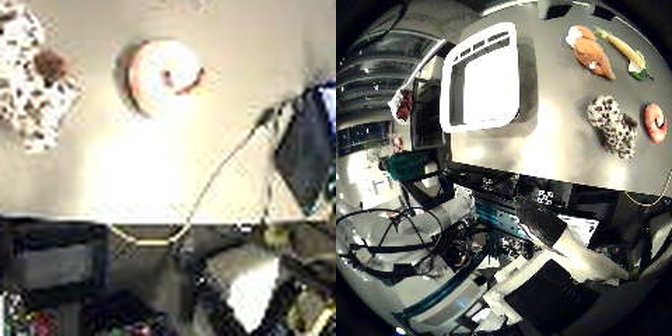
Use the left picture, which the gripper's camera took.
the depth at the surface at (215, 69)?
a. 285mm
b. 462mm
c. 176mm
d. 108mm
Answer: b. 462mm
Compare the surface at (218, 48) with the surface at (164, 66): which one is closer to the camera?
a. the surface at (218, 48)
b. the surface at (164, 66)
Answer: b. the surface at (164, 66)
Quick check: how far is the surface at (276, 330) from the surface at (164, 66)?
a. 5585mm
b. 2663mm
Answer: b. 2663mm
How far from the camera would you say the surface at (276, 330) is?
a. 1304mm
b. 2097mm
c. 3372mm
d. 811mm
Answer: b. 2097mm
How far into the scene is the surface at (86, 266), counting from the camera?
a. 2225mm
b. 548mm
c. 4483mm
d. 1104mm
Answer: d. 1104mm
